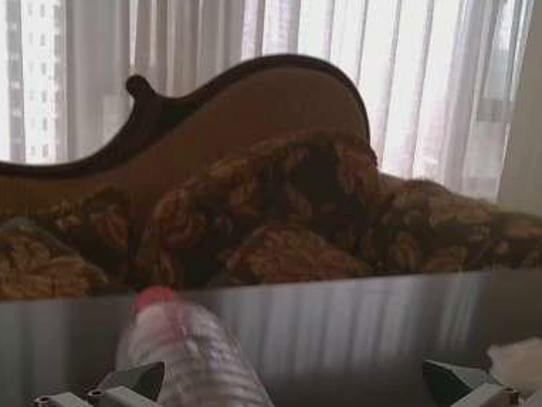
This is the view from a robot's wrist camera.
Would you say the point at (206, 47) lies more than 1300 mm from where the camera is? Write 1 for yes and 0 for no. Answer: 1
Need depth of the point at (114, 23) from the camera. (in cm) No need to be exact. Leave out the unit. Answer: 208
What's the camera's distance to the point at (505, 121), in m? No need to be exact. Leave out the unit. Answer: 2.92
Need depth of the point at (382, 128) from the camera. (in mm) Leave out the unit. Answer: 2645
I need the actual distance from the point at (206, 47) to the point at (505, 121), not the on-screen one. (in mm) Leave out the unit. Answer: 1617
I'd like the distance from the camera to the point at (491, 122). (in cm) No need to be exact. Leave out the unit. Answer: 291
